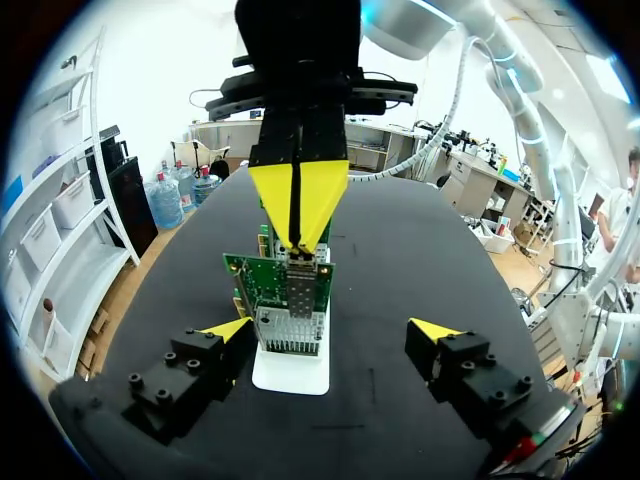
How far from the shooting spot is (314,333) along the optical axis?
0.533 feet

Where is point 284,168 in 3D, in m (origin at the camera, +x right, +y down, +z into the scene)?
(-0.022, -0.036, 0.094)

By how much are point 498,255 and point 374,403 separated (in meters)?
2.33

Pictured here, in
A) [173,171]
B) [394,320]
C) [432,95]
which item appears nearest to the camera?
[394,320]

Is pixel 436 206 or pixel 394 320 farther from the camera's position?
pixel 436 206

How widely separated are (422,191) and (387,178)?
0.413 ft

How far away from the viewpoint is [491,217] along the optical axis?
72.57 inches

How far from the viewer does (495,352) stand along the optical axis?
0.21m

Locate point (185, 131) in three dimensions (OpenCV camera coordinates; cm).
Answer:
(-181.1, -141.7, 189.3)

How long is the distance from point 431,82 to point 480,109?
86.0 centimetres

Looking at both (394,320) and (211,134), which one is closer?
(394,320)

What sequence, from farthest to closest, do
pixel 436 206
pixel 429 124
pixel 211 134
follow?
pixel 211 134 → pixel 429 124 → pixel 436 206

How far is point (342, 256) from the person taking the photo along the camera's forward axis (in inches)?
13.66

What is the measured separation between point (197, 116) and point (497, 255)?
401.2cm

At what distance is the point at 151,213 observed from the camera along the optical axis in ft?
4.07

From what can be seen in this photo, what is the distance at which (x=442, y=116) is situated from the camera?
225.7cm

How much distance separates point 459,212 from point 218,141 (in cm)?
341.0

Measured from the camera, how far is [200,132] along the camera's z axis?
87.55 inches

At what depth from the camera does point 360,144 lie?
8.148 feet

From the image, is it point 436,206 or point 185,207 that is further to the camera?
point 185,207

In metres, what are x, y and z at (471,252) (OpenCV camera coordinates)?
(0.325, 0.019, 0.404)

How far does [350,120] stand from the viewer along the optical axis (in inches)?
86.70

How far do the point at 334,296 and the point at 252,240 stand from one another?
0.576 ft
